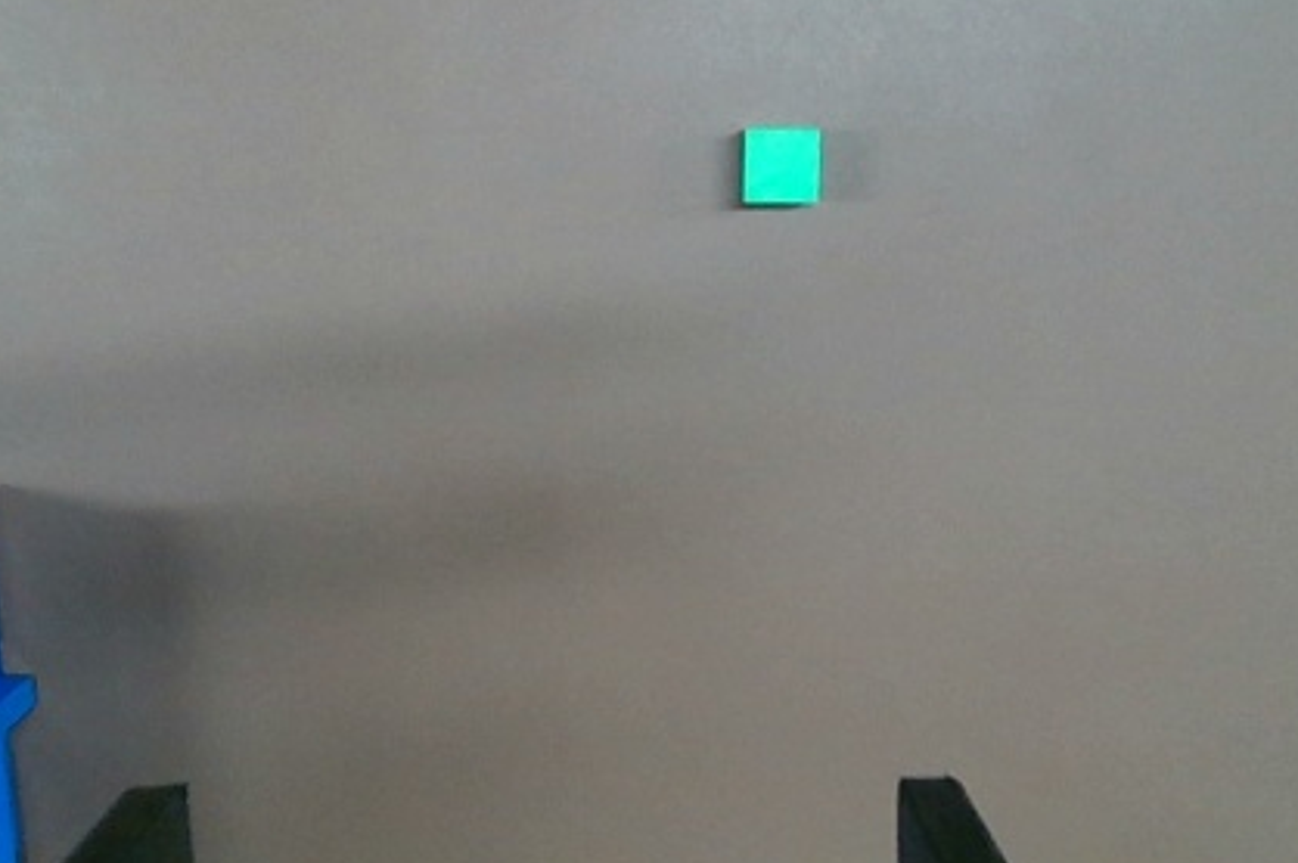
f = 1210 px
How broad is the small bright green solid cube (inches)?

1.4 inches

